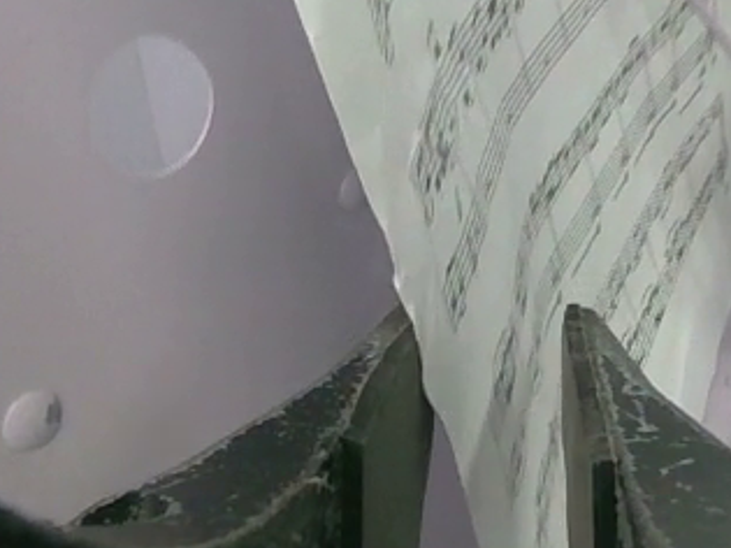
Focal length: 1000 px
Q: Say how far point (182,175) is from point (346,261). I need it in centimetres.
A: 3.9 cm or so.
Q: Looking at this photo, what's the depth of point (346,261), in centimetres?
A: It's about 18.0 cm away.
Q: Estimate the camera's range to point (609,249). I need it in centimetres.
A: Maybe 22.8 cm.
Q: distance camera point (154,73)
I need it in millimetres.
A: 143 mm, roughly.
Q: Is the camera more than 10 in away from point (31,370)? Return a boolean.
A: false
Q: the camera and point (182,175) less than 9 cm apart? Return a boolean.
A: false
